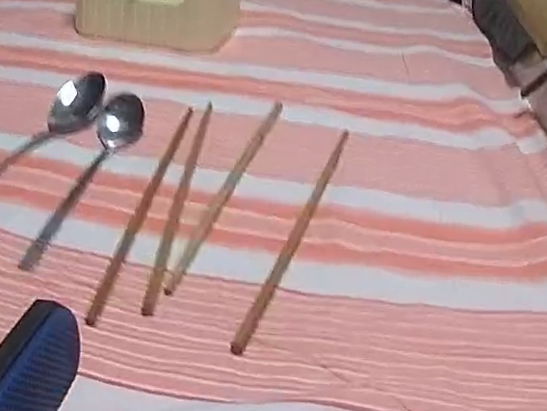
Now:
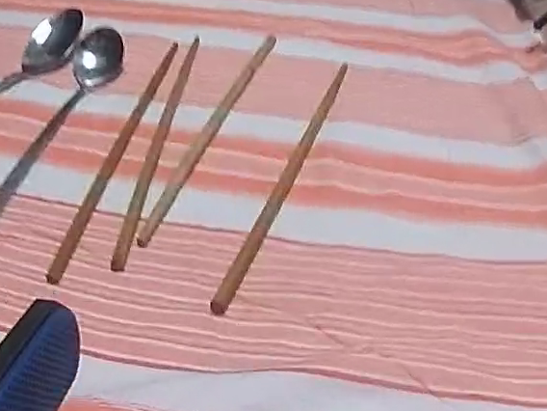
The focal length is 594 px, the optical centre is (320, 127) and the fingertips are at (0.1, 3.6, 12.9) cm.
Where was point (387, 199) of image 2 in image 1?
[384, 255]
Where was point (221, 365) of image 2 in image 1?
[240, 397]
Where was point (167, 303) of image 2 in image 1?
[192, 344]
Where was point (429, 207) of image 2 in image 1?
[422, 263]
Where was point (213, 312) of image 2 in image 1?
[232, 352]
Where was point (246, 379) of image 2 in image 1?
[262, 408]
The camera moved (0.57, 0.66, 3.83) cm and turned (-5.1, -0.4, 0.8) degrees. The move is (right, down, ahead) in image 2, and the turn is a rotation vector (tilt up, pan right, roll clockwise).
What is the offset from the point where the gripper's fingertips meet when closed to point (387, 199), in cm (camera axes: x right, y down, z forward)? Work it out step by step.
Match in image 1: (384, 255)
Lens distortion: small
Corrected for the turn = (384, 255) rotated by (5.1, 0.4, -0.8) degrees = (389, 200)
Shift in x = 389 − 387 = 2 px, too small to triangulate
Depth ≈ 30.2 cm
Right of the camera = (x − centre x) × depth ÷ focal length = (387 − 320) × 30.2 ÷ 594 = 3.4 cm
Down from the camera = (y − centre y) × depth ÷ focal length = (199 − 127) × 30.2 ÷ 594 = 3.7 cm
Offset = (right, down, depth) − fingertips = (3.4, 3.7, 30.2) − (0.1, 3.6, 12.9) = (3.3, 0.1, 17.3) cm
Between the fingers? no
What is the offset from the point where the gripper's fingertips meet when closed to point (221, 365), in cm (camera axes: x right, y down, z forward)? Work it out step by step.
Match in image 1: (240, 397)
Lens distortion: too large to triangulate
Depth ≈ 20.3 cm
Right of the camera ≈ -3.6 cm
Down from the camera ≈ 8.7 cm
Offset = (right, down, depth) − fingertips = (-3.6, 8.7, 20.3) − (0.1, 3.6, 12.9) = (-3.7, 5.1, 7.4) cm
Between the fingers? no
